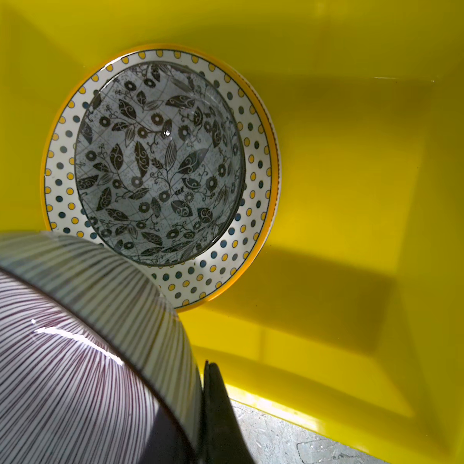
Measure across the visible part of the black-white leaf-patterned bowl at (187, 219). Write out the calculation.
Real span ≈ 20.1 cm
Edge pixels: (65, 102), (269, 228)
Apparent span = √((269 - 65)² + (228 - 102)²) = 240 px
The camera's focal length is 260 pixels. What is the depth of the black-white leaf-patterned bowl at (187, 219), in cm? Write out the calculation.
Distance from the camera = focal length × real span / apparent span = 260 × 20.1 / 240 = 21.8 cm
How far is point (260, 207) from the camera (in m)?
0.199
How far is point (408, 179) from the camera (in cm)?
20.9
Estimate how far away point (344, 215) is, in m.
0.223
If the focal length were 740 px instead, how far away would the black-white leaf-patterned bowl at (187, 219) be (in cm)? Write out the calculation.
Distance from the camera = focal length × real span / apparent span = 740 × 20.1 / 240 = 62.0 cm
